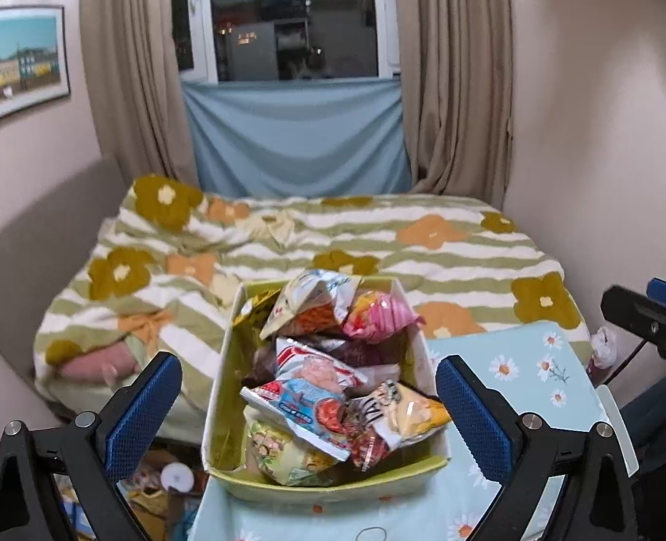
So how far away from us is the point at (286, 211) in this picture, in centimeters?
123.5 cm

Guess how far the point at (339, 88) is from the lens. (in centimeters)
134.8 cm

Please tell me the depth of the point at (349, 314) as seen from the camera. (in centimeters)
37.3 cm

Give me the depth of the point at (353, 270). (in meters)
0.978 m

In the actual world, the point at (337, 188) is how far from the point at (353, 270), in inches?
33.1 in

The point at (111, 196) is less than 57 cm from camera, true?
no

